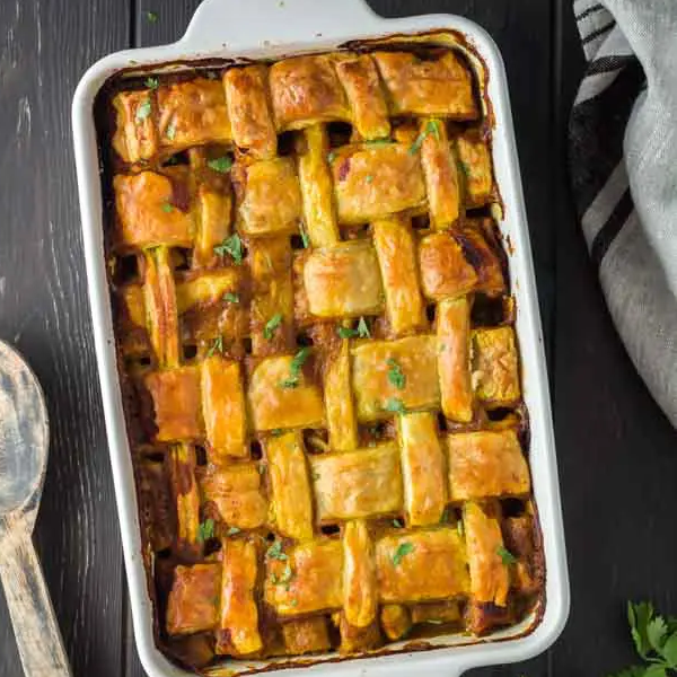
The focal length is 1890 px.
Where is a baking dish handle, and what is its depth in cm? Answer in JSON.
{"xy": [279, 16], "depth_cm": 95.0}
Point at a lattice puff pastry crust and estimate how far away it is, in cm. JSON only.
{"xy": [318, 355], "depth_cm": 96.0}
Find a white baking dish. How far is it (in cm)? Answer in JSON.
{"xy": [367, 674], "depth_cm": 93.9}
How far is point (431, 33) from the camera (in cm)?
95.6
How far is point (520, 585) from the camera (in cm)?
95.8
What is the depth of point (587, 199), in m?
1.03
